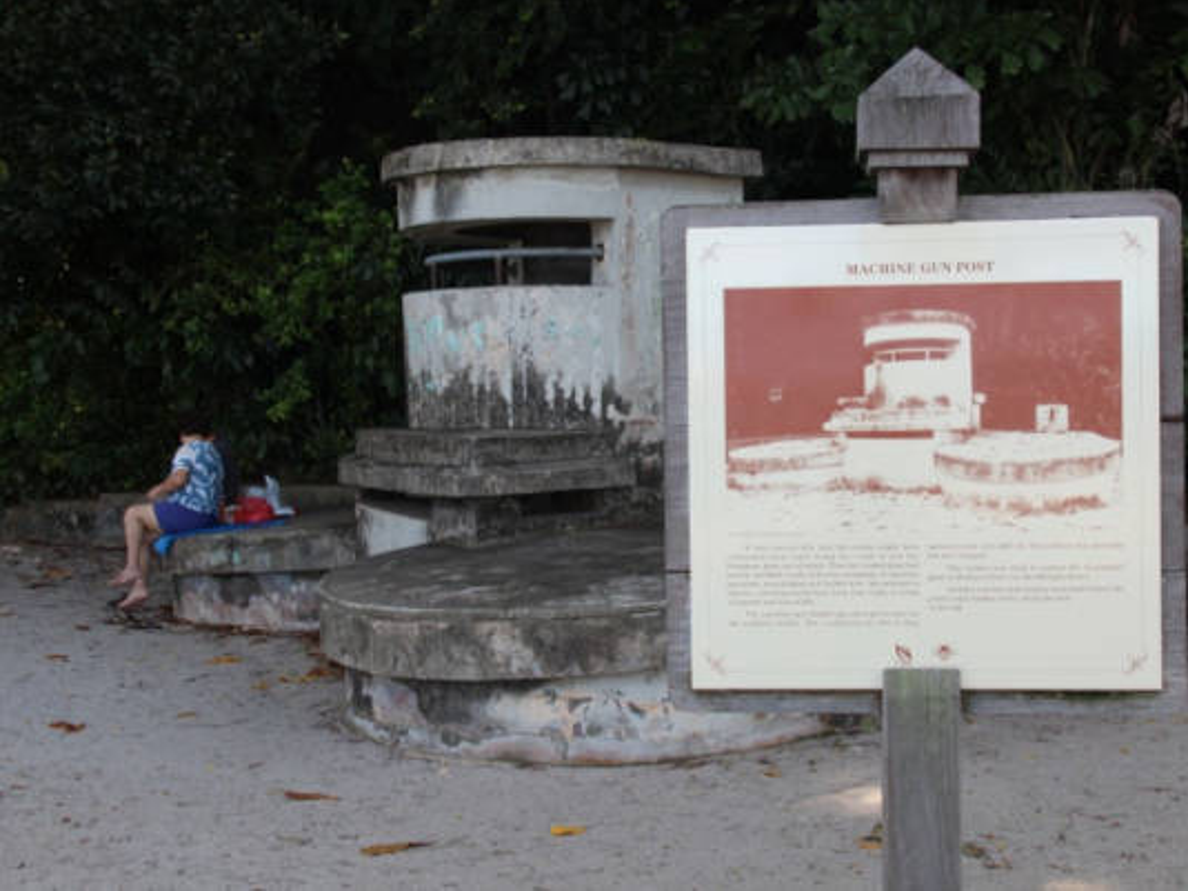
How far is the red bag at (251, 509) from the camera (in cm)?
776.4
